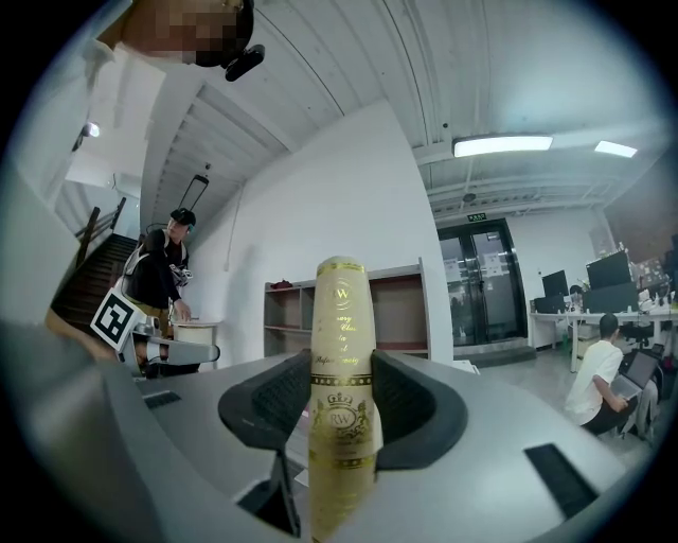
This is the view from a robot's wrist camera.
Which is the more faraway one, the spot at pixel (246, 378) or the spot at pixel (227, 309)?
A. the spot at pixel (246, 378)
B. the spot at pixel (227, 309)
B
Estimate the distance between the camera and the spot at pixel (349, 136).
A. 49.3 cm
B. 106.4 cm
B
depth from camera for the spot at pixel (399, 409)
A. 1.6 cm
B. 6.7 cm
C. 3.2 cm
B
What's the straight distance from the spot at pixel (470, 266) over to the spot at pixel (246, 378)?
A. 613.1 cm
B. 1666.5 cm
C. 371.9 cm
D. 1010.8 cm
C
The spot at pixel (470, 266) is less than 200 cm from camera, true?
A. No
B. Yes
A
